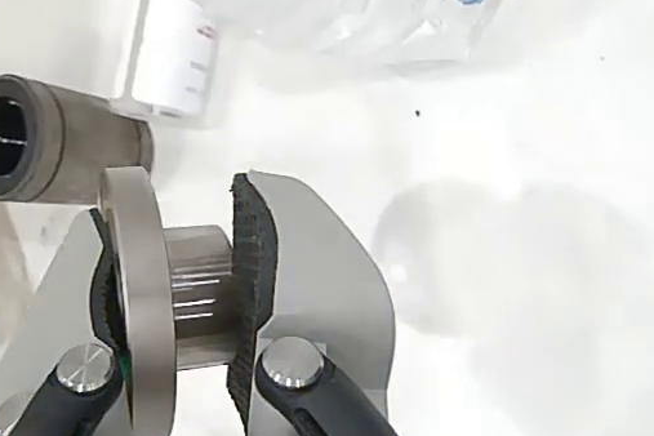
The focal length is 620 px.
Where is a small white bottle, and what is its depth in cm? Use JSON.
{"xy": [168, 59], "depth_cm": 25.3}
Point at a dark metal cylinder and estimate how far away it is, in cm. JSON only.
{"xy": [45, 142], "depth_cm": 24.1}
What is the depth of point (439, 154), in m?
0.23
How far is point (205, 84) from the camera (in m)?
0.28
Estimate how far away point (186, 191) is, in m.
0.28
